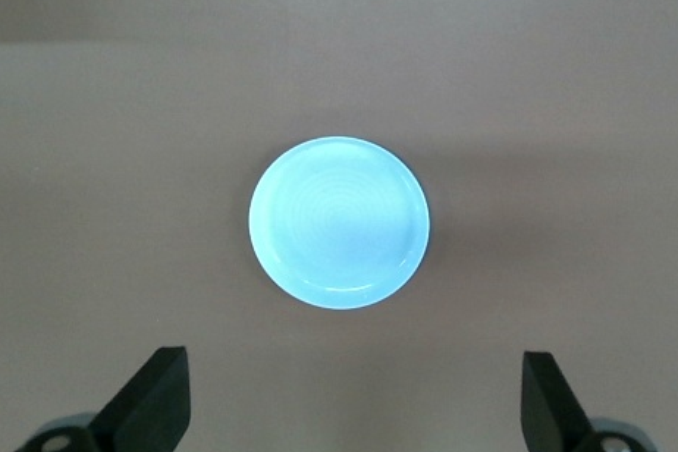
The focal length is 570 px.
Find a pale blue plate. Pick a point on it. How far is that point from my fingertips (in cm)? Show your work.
Where the fingertips would meet: pixel (361, 366), depth ≈ 16.4 cm
Pale blue plate: pixel (338, 214), depth ≈ 59.8 cm
Forward = object depth − fingertip depth = 59.8 − 16.4 = 43.4 cm
Right of the fingertips ≈ -5.3 cm
Down from the fingertips ≈ -0.1 cm
Distance = √(forward² + right² + down²) = √(43.4² + (-5.3)² + (-0.1)²) = 43.7 cm
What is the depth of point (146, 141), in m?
0.587
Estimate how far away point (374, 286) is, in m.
0.607
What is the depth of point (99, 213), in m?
0.603
